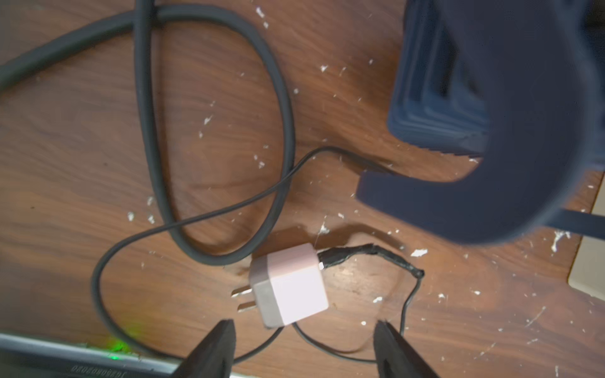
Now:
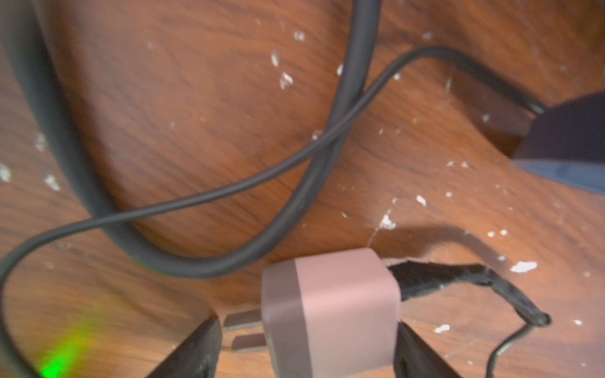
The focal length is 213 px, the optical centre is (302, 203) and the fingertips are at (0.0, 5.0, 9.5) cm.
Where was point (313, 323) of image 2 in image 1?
[276, 280]
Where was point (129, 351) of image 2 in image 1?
[176, 319]
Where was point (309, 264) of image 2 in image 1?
[274, 255]
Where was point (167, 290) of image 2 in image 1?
[202, 277]
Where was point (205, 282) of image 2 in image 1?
[221, 269]
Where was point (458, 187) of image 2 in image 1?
[361, 207]
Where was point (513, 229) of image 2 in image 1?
[403, 229]
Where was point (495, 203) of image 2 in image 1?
[387, 215]
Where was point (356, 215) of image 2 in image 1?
[305, 227]
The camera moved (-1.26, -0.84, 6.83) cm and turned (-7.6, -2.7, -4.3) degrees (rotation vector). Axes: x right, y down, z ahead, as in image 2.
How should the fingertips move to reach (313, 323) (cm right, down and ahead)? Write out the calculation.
Match in image 1: (276, 280)
Lens distortion: small
Corrected for the turn = (276, 280) rotated by (7.6, 2.7, 4.3) degrees = (282, 247)
Disparity in y = 247 - 323 = -76 px
Pixels from centre = 247 - 203 = 44 px
Depth = (focal length * move down - pixels from centre * move ahead) / disparity = (213 * (-0.84) - 44 * 6.83) / (-76) = (-178.92 - 300.52) / (-76) = -479.44 / (-76) = 6.3 cm
Right of the camera: about 0.3 cm
Down from the camera: about 3.3 cm
From the fingertips = (right, down, depth) - fingertips = (0.3, 3.3, 6.3) - (0.0, 5.0, 9.5) = (0.3, -1.7, -3.2) cm
If I closed now, would that point be between the fingertips? no
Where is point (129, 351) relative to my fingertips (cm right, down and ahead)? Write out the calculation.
Match in image 1: (176, 319)
Lens distortion: small
Corrected for the turn = (176, 319) rotated by (7.6, 2.7, 4.3) degrees = (189, 274)
Disparity in y = 274 - 351 = -77 px
Pixels from centre = 274 - 203 = 71 px
Depth = (focal length * move down - pixels from centre * move ahead) / disparity = (213 * (-0.84) - 71 * 6.83) / (-77) = (-178.92 - 484.93) / (-77) = -663.85 / (-77) = 8.6 cm
Right of the camera: about -7.1 cm
Down from the camera: about 5.6 cm
From the fingertips = (right, down, depth) - fingertips = (-7.1, 5.6, 8.6) - (0.0, 5.0, 9.5) = (-7.1, 0.6, -0.9) cm
If I closed now, would that point be between the fingertips? no
